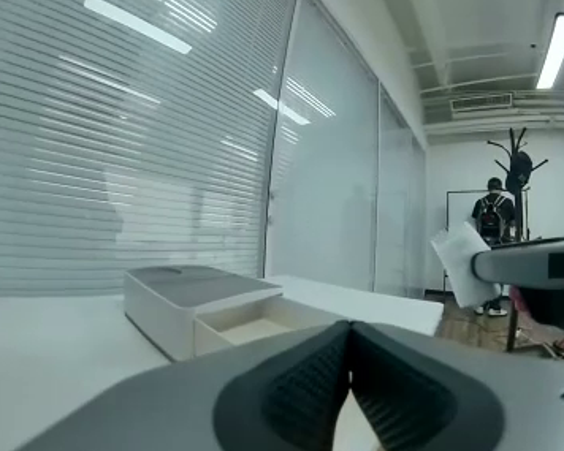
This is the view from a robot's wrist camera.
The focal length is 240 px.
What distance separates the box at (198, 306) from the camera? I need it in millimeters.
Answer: about 307 mm
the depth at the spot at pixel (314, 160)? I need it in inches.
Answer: about 43.5 in
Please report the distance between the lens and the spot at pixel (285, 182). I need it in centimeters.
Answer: about 97.1 cm
